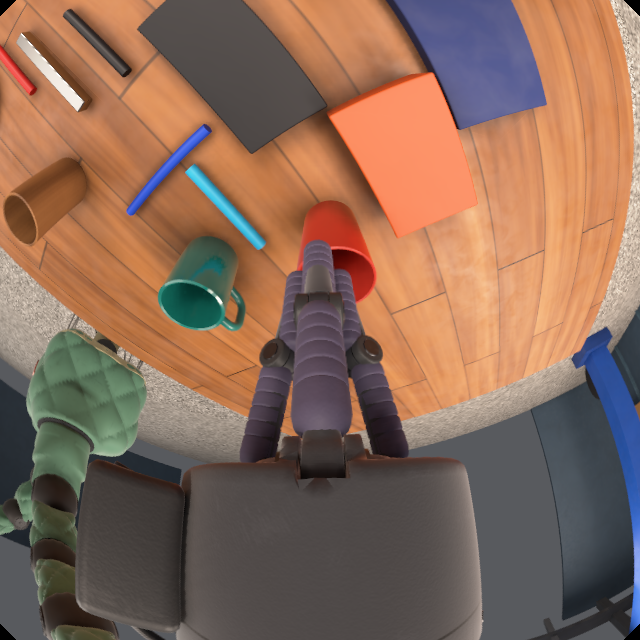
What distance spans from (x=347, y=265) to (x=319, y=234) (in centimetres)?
6.5

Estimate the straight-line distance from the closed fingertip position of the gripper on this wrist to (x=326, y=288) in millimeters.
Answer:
37

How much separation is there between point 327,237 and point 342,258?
0.077 m

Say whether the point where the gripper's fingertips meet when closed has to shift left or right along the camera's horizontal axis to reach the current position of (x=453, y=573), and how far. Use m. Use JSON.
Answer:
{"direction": "right", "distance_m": 0.025}

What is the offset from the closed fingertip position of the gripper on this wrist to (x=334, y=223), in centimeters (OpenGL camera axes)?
(1.3, 6.4, -8.4)

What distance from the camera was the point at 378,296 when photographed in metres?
0.366

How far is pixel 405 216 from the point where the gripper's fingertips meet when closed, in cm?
14.0

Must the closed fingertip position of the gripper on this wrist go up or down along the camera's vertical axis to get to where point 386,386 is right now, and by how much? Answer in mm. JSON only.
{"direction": "down", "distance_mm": 45}

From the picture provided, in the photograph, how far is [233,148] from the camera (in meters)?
0.210

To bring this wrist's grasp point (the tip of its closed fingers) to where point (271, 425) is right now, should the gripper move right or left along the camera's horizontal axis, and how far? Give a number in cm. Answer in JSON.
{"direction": "left", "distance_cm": 1.7}

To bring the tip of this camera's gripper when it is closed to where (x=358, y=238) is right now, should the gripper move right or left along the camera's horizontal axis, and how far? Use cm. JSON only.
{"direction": "right", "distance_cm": 3.2}

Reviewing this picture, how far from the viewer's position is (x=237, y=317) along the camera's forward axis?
31.4cm

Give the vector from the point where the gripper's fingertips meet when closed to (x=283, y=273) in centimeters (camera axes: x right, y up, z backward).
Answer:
(-4.6, 4.1, -20.0)

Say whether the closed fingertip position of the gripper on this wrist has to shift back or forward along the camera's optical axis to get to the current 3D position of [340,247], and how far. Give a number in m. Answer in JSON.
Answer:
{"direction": "forward", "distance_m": 0.057}

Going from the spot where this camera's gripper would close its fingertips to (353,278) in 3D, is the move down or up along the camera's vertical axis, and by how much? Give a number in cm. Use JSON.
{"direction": "up", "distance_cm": 2.1}

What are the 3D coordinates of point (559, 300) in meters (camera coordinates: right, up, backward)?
(0.470, 0.038, -0.372)

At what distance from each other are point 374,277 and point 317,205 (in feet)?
0.343

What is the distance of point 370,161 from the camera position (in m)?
0.183

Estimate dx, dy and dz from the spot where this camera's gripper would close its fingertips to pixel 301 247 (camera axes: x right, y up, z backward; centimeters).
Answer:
(-1.5, 4.4, -9.0)

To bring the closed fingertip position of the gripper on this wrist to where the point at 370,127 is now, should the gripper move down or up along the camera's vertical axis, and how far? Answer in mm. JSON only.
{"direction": "up", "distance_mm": 126}
